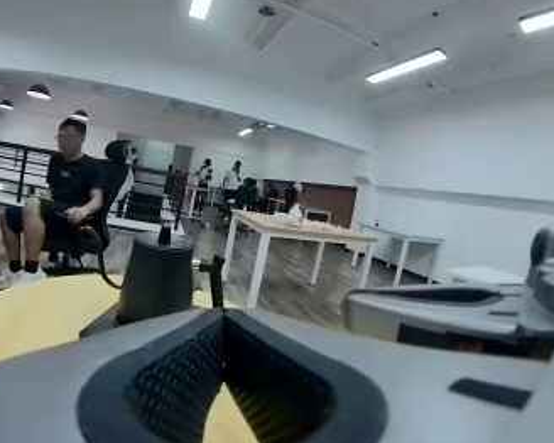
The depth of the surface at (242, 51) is 3.95 metres.
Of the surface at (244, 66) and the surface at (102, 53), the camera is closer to the surface at (102, 53).
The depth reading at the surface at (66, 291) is 0.48 metres.
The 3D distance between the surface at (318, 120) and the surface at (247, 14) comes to 2.42 metres.
